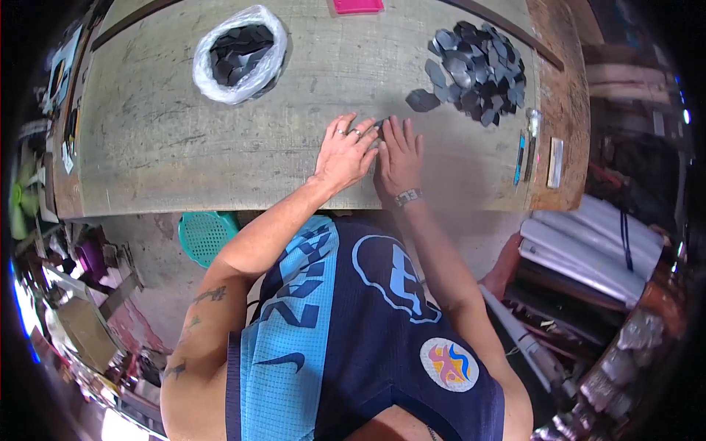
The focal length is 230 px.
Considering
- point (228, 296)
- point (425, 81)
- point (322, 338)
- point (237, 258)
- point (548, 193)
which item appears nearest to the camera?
point (322, 338)

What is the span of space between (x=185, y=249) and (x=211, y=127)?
614mm

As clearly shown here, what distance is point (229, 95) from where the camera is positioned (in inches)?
12.50

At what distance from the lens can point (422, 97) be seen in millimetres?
427

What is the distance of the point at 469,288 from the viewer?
12.74 inches

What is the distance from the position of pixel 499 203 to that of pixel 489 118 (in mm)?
240

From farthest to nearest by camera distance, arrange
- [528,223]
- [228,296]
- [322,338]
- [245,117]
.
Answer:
[528,223] > [245,117] > [228,296] > [322,338]

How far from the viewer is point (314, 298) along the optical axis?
0.224 meters

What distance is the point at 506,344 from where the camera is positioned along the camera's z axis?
40.12 inches

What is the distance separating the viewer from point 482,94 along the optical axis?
1.381ft

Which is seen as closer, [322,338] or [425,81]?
[322,338]

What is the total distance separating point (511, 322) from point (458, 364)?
5.460 feet

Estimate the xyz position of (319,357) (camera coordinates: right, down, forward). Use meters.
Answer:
(-0.032, 0.117, 0.162)

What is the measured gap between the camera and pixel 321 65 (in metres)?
0.369

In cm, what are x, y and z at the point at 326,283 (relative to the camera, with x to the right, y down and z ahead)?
(-3.4, 7.4, 24.6)

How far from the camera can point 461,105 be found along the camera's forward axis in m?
0.439

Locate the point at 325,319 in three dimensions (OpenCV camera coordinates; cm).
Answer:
(-3.1, 9.8, 20.1)

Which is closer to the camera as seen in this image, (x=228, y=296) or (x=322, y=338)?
(x=322, y=338)

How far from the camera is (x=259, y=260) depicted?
0.322 meters

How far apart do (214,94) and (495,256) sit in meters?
2.075

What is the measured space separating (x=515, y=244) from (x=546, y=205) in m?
1.324

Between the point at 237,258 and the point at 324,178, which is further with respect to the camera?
the point at 324,178

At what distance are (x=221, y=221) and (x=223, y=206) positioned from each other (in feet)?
1.115
